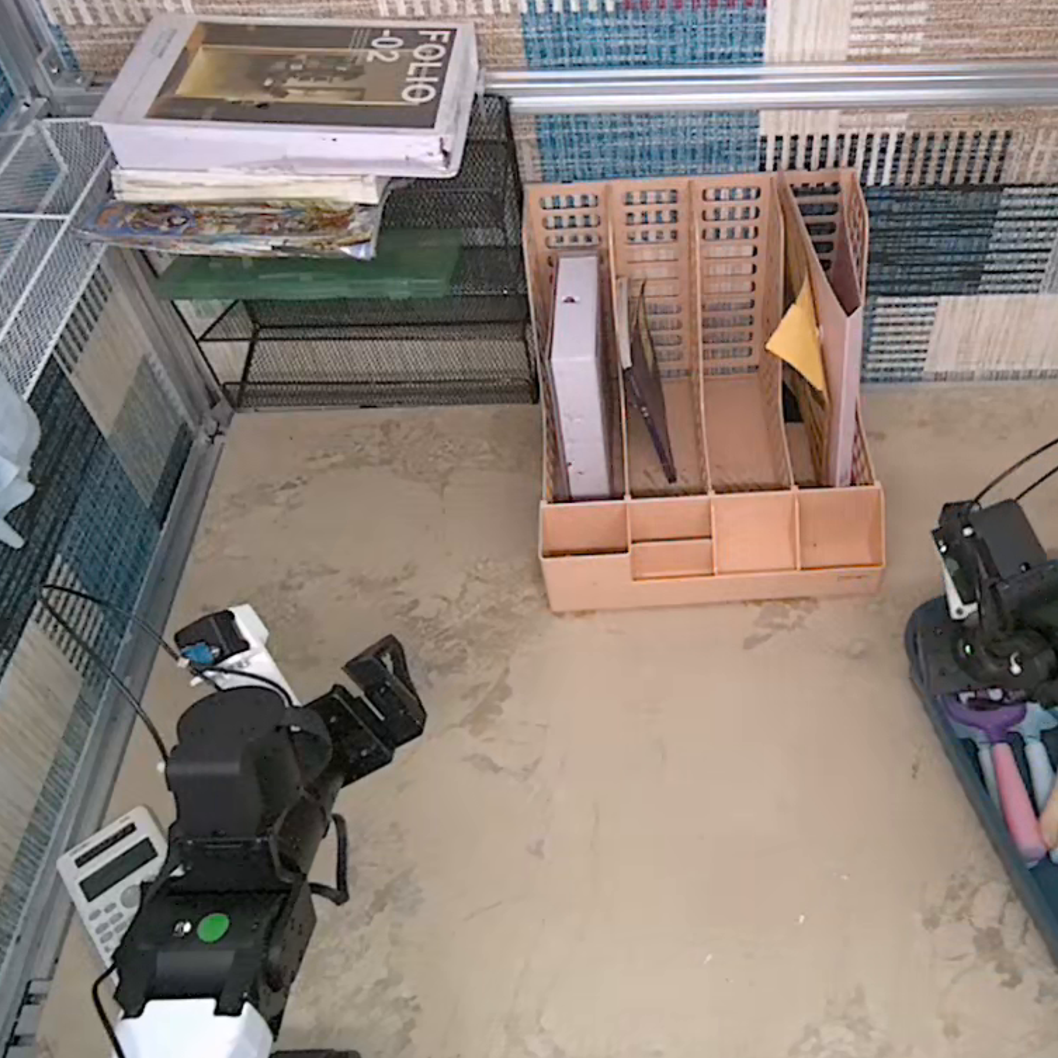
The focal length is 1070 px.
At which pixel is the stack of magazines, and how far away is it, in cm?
(221, 214), 83.8 cm
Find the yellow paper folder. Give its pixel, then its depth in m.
(795, 344), 0.912 m
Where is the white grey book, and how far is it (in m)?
(579, 354), 0.970 m
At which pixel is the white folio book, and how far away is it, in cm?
(194, 94), 84.9 cm
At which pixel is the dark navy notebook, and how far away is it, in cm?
(635, 367), 101.2 cm
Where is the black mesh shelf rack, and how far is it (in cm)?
(468, 346), 122.8 cm
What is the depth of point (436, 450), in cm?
119.0
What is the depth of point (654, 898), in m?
0.88
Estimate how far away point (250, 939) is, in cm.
54.4
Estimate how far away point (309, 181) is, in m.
0.84
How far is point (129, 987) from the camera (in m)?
0.53
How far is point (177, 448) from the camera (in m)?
1.23
